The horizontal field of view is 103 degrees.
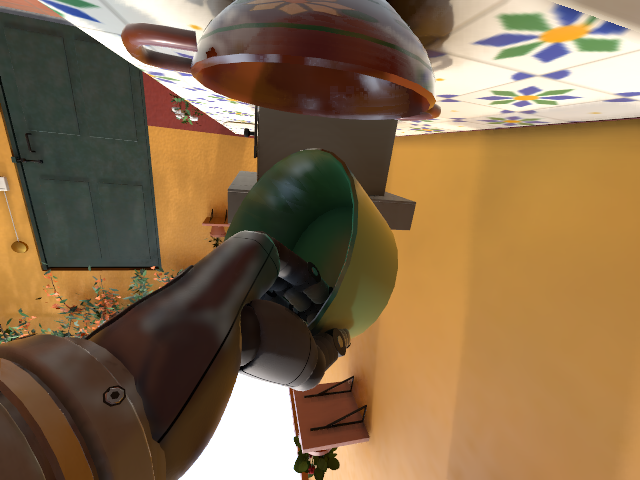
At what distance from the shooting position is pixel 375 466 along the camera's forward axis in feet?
3.047

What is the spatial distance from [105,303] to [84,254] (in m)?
0.573

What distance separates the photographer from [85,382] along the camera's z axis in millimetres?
51

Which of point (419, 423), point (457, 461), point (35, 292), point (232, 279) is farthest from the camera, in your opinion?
point (35, 292)

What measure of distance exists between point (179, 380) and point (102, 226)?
10.695 ft

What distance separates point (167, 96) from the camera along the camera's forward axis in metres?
2.284

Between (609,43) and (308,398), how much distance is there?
49.66 inches

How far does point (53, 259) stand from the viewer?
8.312 ft

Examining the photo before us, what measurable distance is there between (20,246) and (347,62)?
3608 millimetres

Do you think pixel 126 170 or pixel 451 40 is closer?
pixel 451 40

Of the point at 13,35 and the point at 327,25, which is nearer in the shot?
the point at 327,25

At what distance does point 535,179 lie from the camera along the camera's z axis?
0.423m

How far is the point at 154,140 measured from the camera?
2.374 m

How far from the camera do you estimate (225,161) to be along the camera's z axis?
2.569 m

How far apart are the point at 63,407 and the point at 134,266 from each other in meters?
3.315

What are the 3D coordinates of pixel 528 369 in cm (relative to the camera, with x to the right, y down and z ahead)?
(34.7, 21.6, 42.7)

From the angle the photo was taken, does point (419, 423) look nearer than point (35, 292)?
Yes

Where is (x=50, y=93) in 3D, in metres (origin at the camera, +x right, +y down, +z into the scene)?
(-2.225, -1.210, 2.115)

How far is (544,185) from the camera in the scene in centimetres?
41.0

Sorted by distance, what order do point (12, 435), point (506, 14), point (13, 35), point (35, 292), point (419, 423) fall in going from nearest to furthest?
point (12, 435) < point (506, 14) < point (419, 423) < point (13, 35) < point (35, 292)

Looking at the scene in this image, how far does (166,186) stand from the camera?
8.275 feet

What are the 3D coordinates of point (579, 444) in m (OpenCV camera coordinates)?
(0.363, 0.286, 0.359)

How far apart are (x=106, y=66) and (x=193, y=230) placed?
153.2 cm
